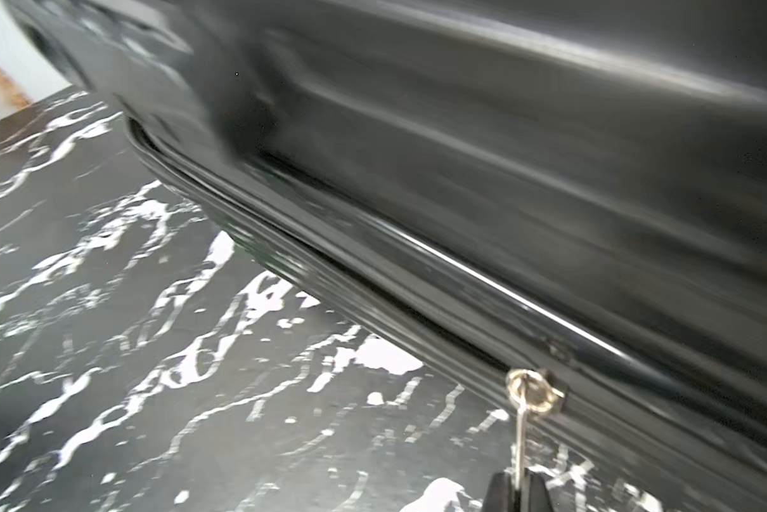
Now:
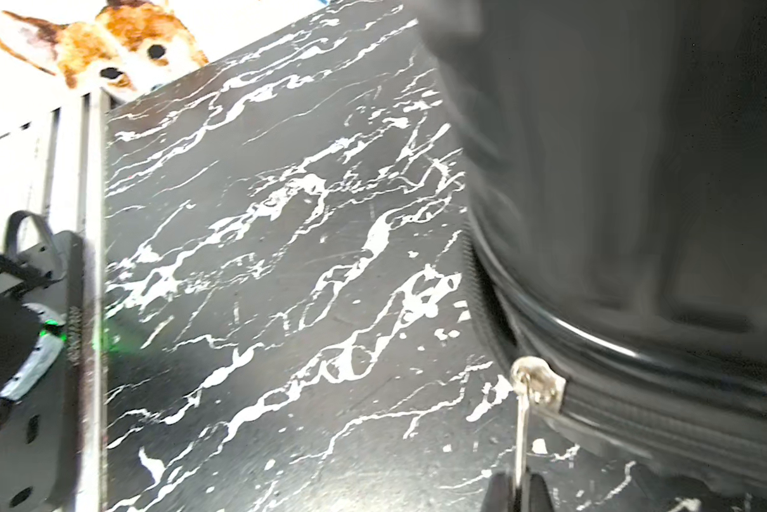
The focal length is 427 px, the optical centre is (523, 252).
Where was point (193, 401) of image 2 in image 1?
[19, 439]
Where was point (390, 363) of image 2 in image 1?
[236, 359]
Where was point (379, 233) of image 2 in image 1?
[223, 245]
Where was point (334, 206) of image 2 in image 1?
[175, 226]
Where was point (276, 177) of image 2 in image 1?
[111, 208]
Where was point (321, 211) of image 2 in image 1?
[161, 233]
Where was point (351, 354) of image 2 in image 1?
[195, 358]
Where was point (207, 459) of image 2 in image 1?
[37, 490]
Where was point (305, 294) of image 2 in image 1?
[145, 313]
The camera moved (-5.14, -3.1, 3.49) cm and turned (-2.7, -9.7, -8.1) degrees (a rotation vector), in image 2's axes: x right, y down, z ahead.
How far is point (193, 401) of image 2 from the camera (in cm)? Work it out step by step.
In image 1: (19, 439)
Lens distortion: small, but non-square pixels can throw off triangulation
Depth ~ 23.0 cm
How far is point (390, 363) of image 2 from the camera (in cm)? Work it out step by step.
In image 1: (236, 359)
Lens distortion: small, but non-square pixels can throw off triangulation
Depth ~ 22.2 cm
